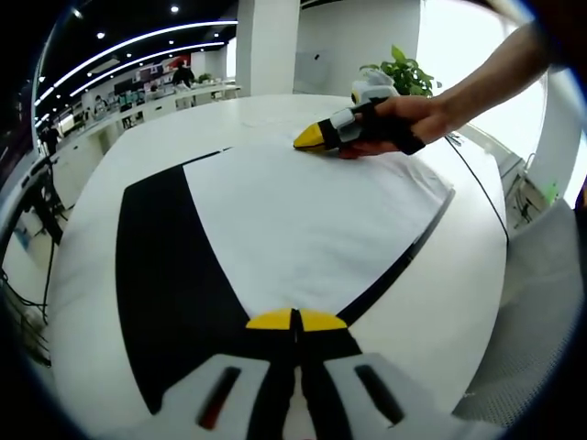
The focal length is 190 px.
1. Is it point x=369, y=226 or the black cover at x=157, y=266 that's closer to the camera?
black cover at x=157, y=266
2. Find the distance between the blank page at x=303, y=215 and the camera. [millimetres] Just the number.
189
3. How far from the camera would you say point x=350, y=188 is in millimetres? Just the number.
225
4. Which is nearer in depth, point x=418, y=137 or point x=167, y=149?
point x=418, y=137
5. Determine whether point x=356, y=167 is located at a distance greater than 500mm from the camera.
No
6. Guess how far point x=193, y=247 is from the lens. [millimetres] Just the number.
155
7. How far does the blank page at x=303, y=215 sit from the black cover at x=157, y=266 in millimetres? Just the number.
147
